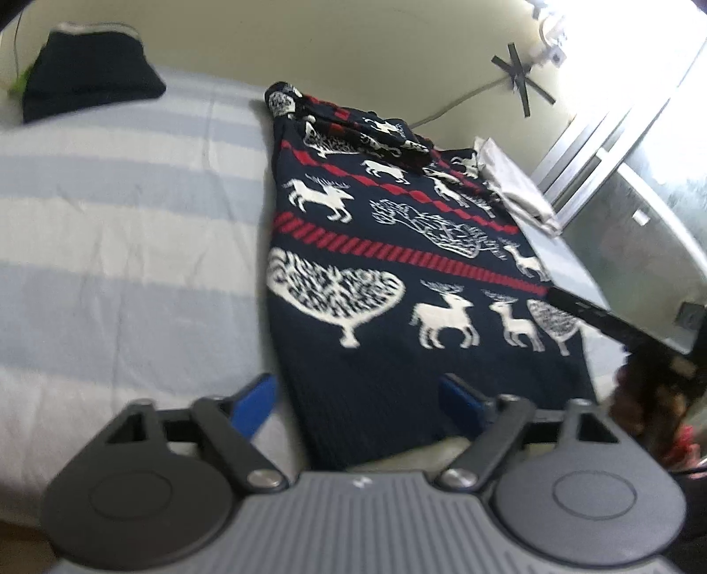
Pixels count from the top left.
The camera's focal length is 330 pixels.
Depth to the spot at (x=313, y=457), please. roughly 14.5 centimeters
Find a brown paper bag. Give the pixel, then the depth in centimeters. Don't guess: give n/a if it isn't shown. n/a
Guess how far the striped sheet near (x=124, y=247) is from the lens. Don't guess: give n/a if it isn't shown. roughly 16.3 centimeters
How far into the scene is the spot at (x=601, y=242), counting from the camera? roughly 65.5 centimeters
